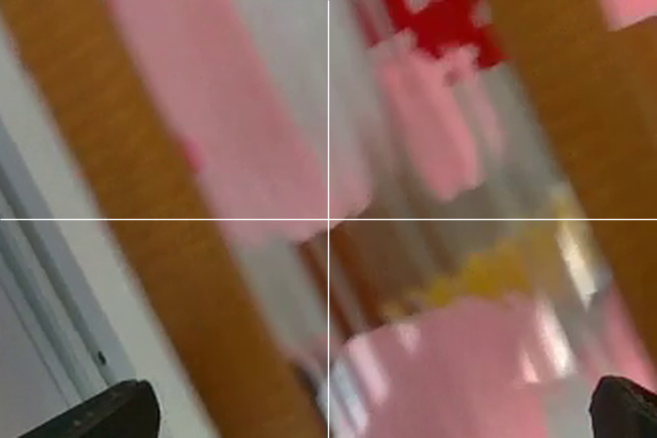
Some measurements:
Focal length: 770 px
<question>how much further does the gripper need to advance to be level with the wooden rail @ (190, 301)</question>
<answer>0.7 inches</answer>
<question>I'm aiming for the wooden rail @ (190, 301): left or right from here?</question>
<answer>left</answer>
